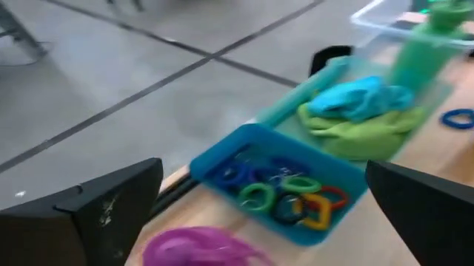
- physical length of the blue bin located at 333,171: 21.6 centimetres
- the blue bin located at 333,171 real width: 13.3 centimetres
